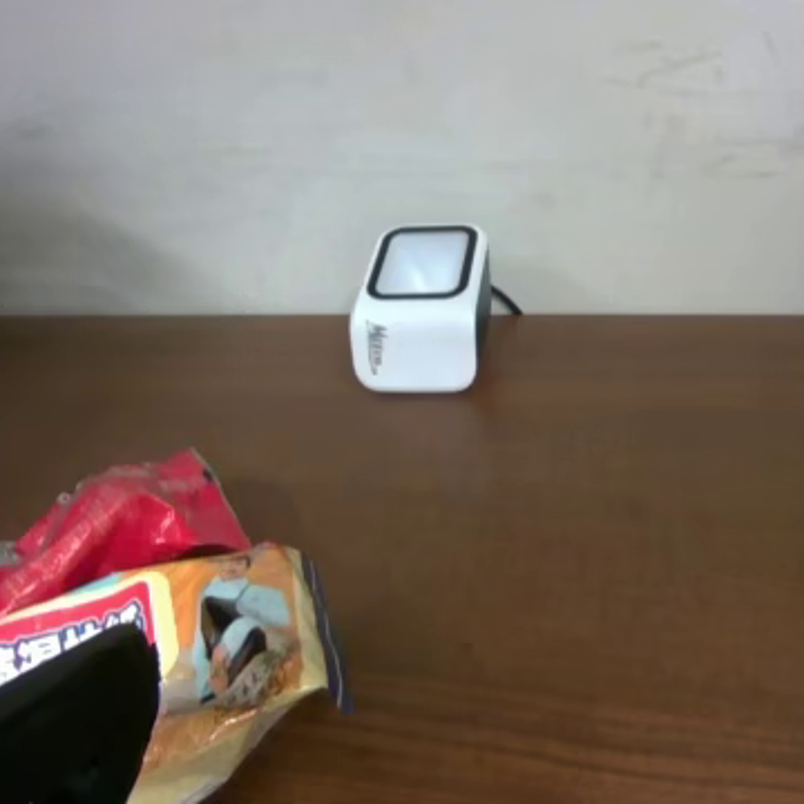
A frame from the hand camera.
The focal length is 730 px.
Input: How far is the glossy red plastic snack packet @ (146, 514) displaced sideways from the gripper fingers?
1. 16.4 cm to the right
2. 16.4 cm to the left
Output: 2
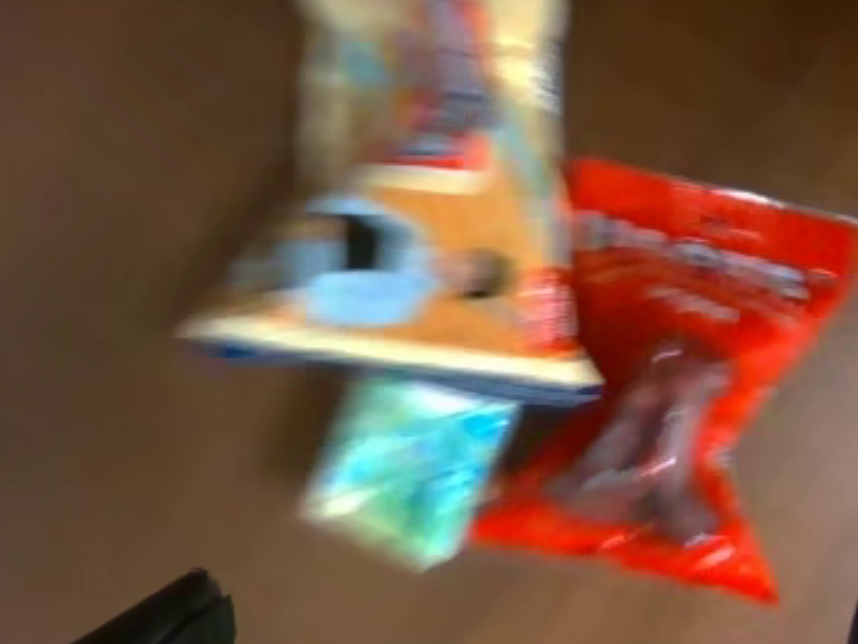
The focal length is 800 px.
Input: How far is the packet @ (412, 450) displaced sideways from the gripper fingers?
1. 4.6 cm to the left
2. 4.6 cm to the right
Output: 1
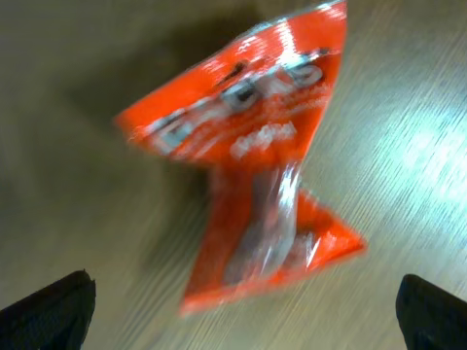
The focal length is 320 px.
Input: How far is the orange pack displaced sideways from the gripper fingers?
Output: 0.8 cm to the left
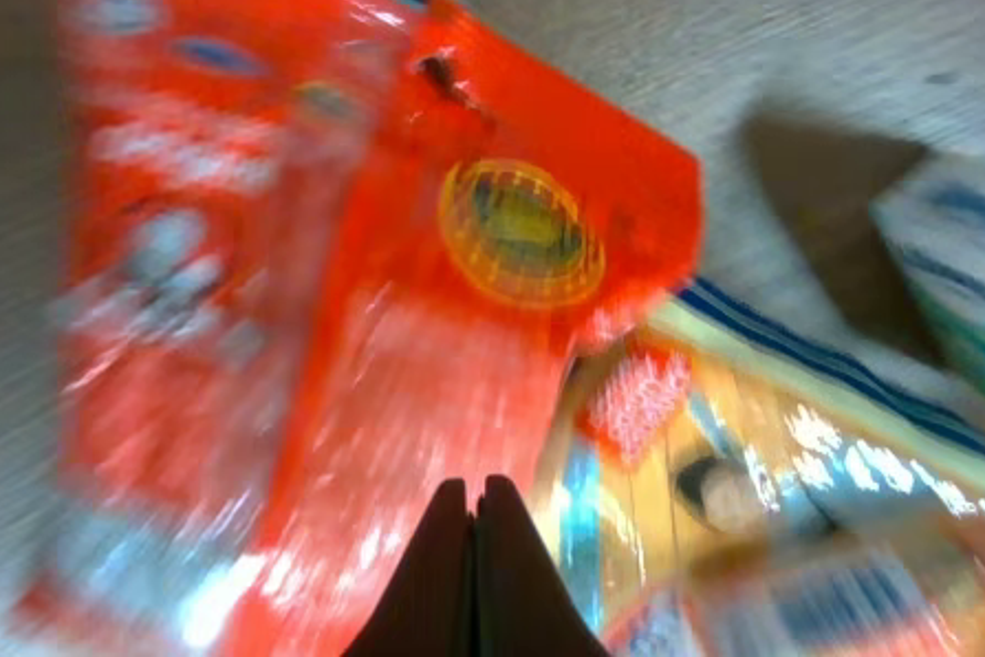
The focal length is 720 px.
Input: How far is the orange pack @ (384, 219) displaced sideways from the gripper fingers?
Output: 1.6 cm to the left
